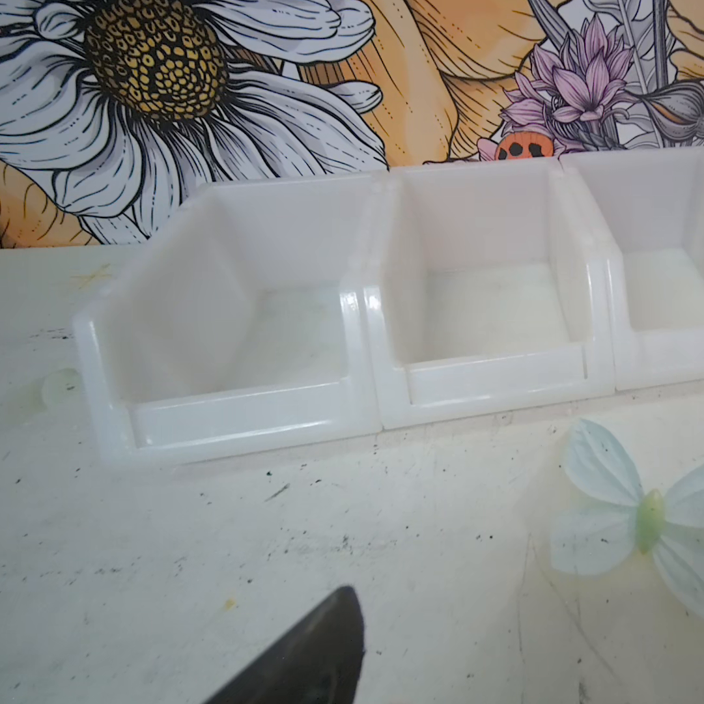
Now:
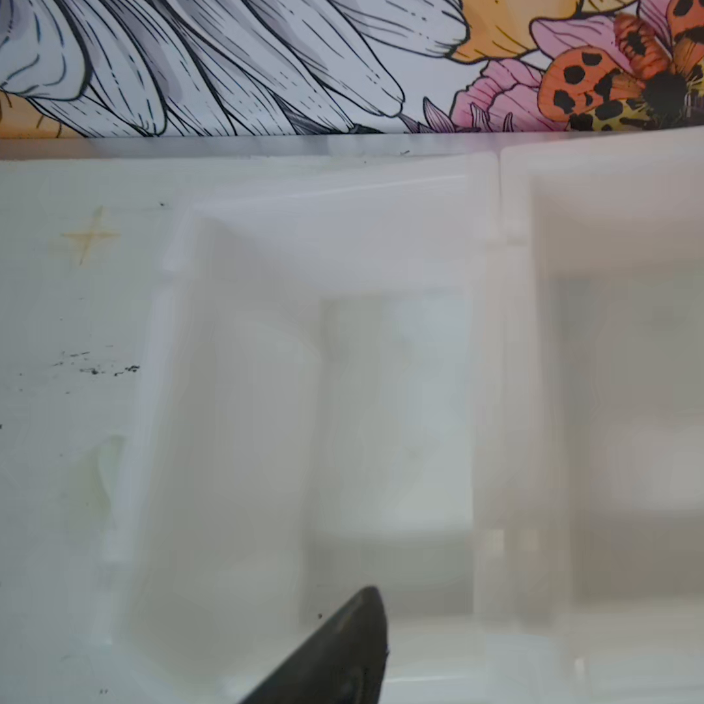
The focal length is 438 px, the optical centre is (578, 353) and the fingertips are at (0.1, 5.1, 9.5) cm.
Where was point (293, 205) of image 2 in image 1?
[268, 193]
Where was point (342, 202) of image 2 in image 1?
[297, 194]
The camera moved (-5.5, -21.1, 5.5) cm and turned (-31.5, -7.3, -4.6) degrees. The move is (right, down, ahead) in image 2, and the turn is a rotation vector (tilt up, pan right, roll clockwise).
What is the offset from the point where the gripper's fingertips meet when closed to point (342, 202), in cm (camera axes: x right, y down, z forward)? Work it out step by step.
In image 1: (297, 194)
Lens distortion: small
Corrected for the turn = (297, 194) rotated by (31.5, 7.3, 4.6) degrees = (287, -193)
Parallax in y = -193 - 202 = -395 px
Pixels from centre = -193 - 353 = -546 px
Depth = (focal length * move down - pixels from centre * move ahead) / parallax = (438 * (-21.1) - (-546) * 5.5) / (-395) = (-9241.8 - (-3003)) / (-395) = -6238.8 / (-395) = 15.8 cm
Right of the camera ≈ -8.5 cm
Down from the camera ≈ -5.1 cm
From the fingertips = (right, down, depth) - fingertips = (-8.5, -5.1, 15.8) - (0.1, 5.1, 9.5) = (-8.6, -10.2, 6.3) cm
Would closing now pinch that exact spot? no
